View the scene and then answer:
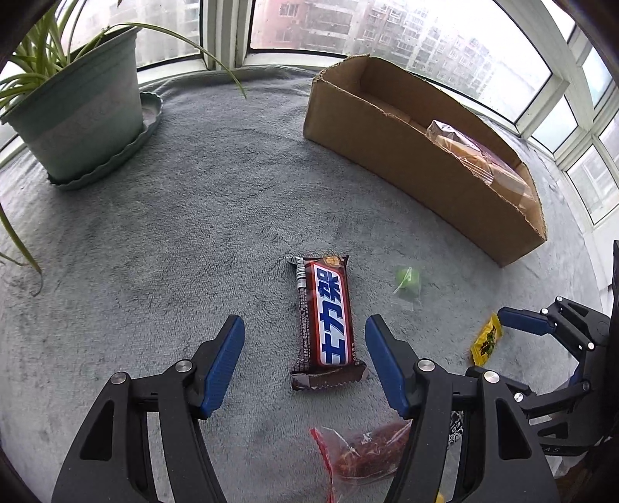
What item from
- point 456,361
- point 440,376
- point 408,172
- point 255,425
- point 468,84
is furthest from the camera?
point 468,84

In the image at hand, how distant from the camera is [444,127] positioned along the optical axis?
17.8 cm

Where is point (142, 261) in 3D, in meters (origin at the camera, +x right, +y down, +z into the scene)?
(-0.107, 0.003, 0.130)

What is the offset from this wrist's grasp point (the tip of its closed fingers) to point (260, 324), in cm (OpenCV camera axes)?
(-2.5, 0.3, -0.1)

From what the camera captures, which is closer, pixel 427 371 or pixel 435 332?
pixel 427 371

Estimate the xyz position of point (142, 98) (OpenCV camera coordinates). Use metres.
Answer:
(-0.195, -0.191, 0.187)

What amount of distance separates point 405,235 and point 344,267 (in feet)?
0.237

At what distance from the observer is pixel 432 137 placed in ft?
0.622

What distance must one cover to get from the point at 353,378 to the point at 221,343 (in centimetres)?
7.1

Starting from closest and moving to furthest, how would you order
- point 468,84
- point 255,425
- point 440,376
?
1. point 440,376
2. point 255,425
3. point 468,84

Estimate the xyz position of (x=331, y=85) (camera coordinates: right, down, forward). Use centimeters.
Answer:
(2.0, -12.7, 14.2)

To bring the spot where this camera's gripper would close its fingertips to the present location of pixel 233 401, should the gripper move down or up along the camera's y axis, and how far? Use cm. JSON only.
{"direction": "down", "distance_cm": 4.4}

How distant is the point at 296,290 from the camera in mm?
142

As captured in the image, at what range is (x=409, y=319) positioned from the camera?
14.7 centimetres

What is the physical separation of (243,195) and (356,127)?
102mm

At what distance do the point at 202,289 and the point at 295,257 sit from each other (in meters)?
0.061

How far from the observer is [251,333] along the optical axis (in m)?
0.127

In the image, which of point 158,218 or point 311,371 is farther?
point 158,218

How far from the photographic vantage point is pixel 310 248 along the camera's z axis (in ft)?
0.508

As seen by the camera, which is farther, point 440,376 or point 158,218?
point 158,218

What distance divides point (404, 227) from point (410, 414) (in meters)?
0.148

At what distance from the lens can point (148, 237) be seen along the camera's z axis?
0.137 meters

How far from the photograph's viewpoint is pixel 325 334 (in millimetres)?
115

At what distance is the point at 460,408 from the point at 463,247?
6.58 inches

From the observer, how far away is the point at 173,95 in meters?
0.209

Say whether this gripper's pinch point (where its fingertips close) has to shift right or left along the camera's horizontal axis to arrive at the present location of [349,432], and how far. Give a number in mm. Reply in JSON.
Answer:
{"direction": "right", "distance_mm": 27}

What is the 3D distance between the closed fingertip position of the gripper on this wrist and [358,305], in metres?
0.037
